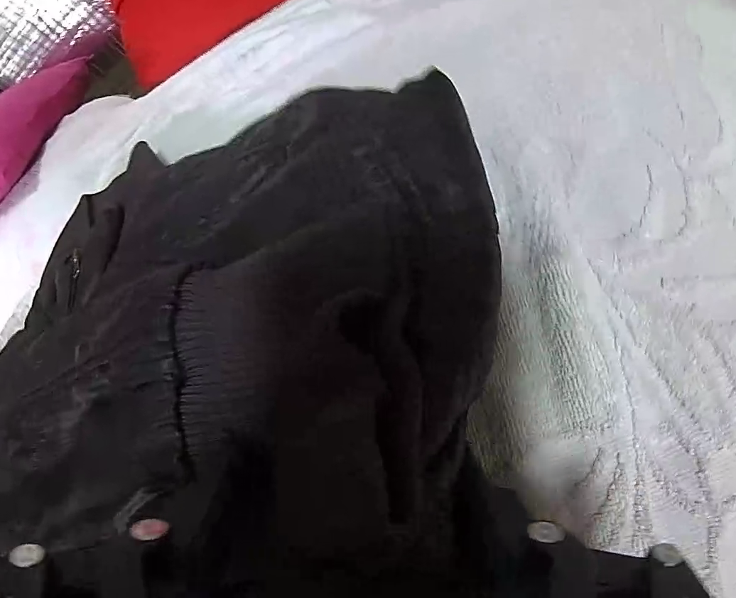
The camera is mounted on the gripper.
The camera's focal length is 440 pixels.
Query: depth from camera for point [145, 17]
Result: about 19.9 in
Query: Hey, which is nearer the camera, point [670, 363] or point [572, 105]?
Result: point [670, 363]
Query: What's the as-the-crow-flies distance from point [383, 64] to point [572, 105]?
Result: about 4.9 in
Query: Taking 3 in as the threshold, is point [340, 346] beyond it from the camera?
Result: yes
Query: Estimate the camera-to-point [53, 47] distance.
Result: about 24.5 in
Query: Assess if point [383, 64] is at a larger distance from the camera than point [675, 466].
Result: yes
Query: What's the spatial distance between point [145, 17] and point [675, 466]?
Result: about 30.0 in
